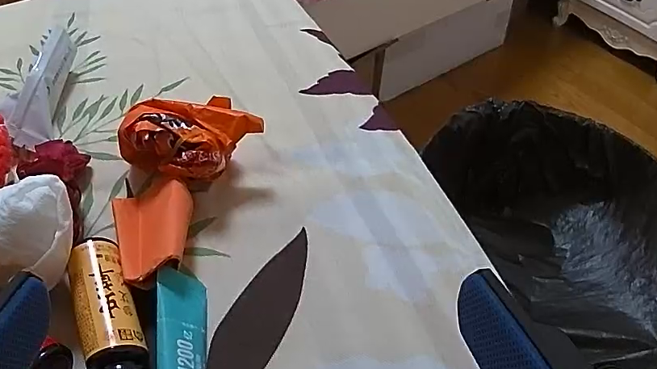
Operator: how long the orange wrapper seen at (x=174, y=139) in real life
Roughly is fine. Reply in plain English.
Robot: The span of the orange wrapper seen at (x=174, y=139) along its longest direction is 55 mm.
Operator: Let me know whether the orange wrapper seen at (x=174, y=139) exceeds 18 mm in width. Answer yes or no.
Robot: yes
